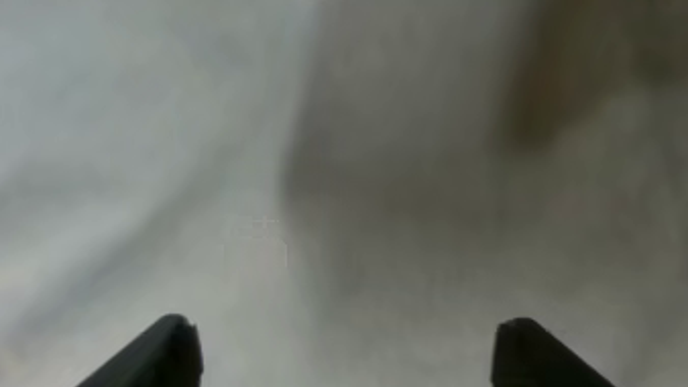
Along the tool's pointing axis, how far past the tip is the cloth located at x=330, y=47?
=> around 4.2 centimetres
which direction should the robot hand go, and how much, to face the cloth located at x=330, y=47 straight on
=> 0.3 centimetres left; 3.1 centimetres up
